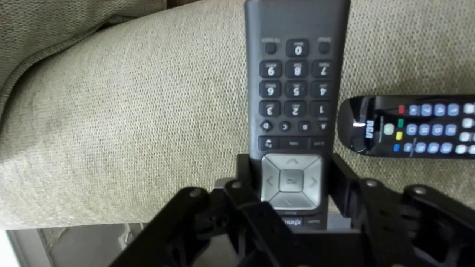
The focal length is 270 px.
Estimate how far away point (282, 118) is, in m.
0.140
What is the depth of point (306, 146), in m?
0.144
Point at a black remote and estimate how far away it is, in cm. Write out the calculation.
Position in the image: (295, 28)
Edges: (248, 116), (335, 116)
Apparent size = 335 − 248 = 87 px
True size ≈ 4.4 cm
Distance from the camera = focal length × true size / apparent size = 270 × 4.4 / 87 = 13.7 cm
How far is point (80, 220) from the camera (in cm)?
36.3
